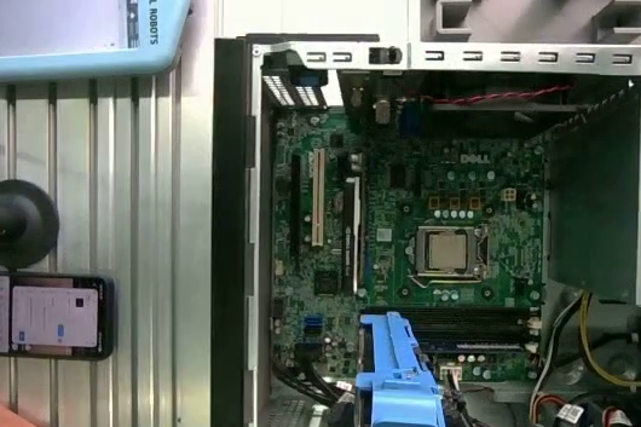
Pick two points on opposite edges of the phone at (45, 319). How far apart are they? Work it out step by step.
Actual size ≈ 8.0 cm
Edge pixels: (44, 358), (48, 273)
Size in pixels = sqrt((48 - 44)^2 + (358 - 273)^2) = 85 px
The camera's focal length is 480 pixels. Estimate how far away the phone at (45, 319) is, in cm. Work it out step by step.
Depth = focal length * actual size / size in pixels = 480 * 8.0 / 85 = 45.2 cm
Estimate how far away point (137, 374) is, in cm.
45.8
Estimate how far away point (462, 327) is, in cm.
42.9
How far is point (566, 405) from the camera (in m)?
0.379
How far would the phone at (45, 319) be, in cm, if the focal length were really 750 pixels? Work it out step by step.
Depth = focal length * actual size / size in pixels = 750 * 8.0 / 85 = 70.6 cm
